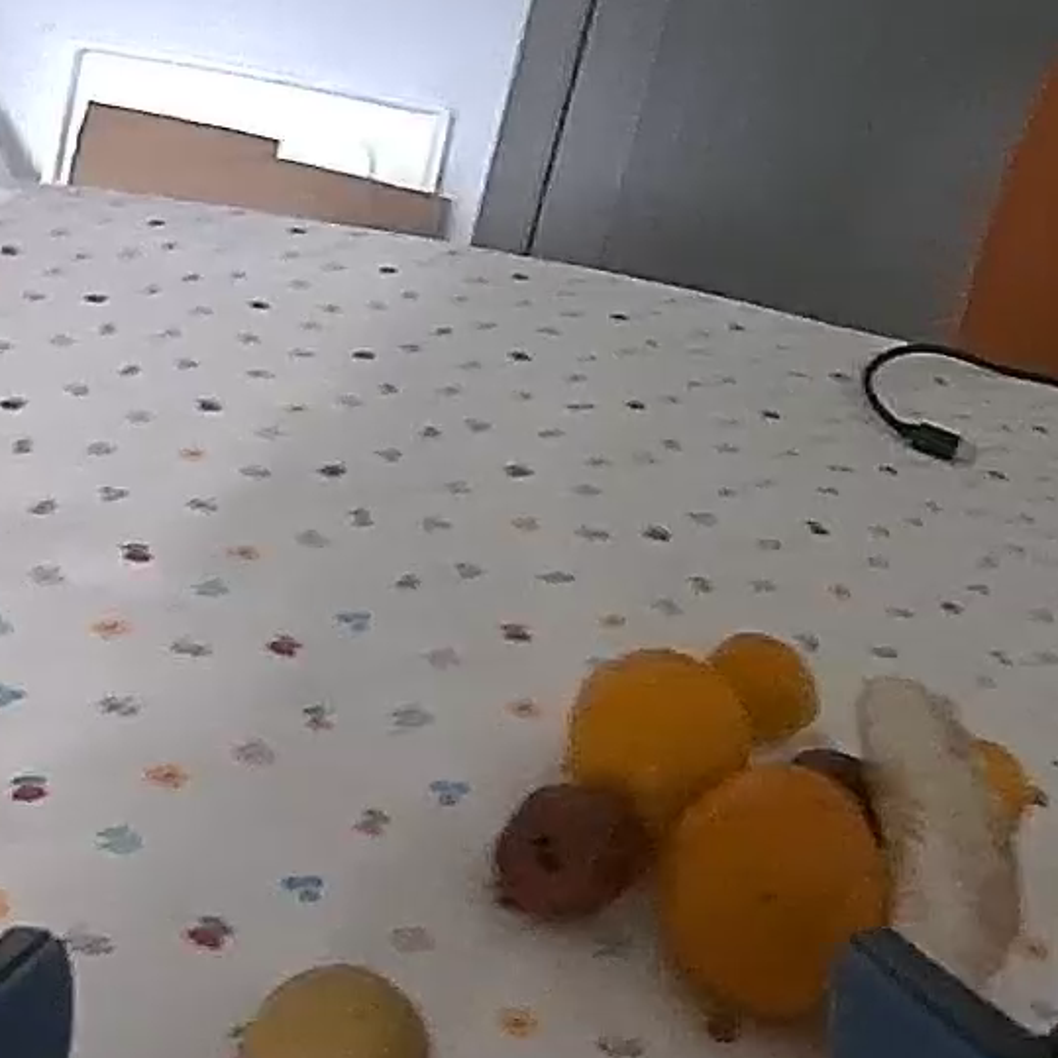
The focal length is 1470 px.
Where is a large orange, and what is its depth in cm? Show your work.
Position in the image: (772, 874)
Edges: (694, 982), (845, 791)
Apparent size = √((845 - 694)² + (982 - 791)²) = 243 px
True size ≈ 4.2 cm
Depth = focal length · true size / apparent size = 1470 · 4.2 / 243 = 25.4 cm
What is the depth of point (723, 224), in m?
1.769
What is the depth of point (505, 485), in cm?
40.4
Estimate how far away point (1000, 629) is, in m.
0.400
